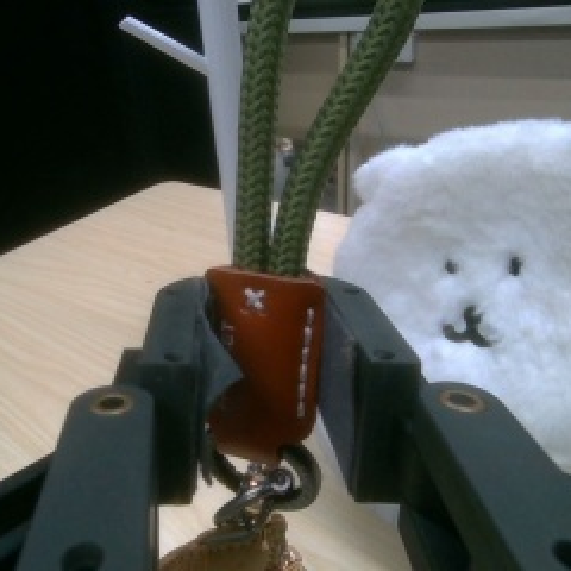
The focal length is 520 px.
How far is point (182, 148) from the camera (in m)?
1.388
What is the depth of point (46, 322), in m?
0.425
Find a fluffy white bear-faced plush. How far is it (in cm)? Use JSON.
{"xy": [524, 248], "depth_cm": 18.6}
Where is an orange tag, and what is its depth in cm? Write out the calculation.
Location: (270, 305)
Opposite edges: (253, 461), (266, 273)
Size in the image = √((266 - 253)² + (461 - 273)²) = 188 px
True size ≈ 3.5 cm
Depth = focal length · true size / size in the image = 520 · 3.5 / 188 = 9.7 cm
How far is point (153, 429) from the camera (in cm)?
6.5
